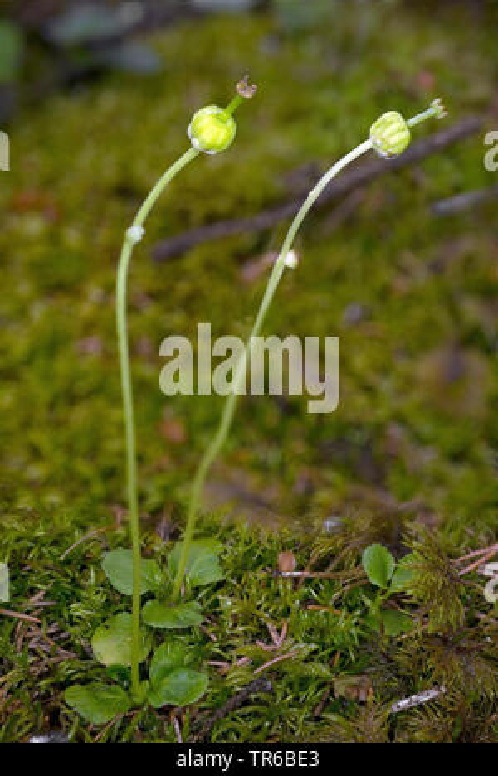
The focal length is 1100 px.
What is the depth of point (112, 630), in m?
0.207
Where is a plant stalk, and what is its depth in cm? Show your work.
Position in the image: (246, 355)
Opposite edges: (173, 597), (369, 140)
Size in pixels = √((369 − 173)² + (597 − 140)²) = 497 px
Real size ≈ 8.6 cm
Distance = focal length × real size ÷ size in pixels = 1100 × 8.6 ÷ 497 = 19.0 cm
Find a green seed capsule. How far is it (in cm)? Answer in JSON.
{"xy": [213, 130], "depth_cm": 18.1}
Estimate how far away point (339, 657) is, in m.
0.209
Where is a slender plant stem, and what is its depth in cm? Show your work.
Position in the image: (126, 402)
Opposite edges: (131, 690), (191, 148)
Size in pixels = √((191 − 131)² + (690 − 148)²) = 545 px
Real size ≈ 9.1 cm
Distance = focal length × real size ÷ size in pixels = 1100 × 9.1 ÷ 545 = 18.4 cm
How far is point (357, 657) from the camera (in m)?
0.209
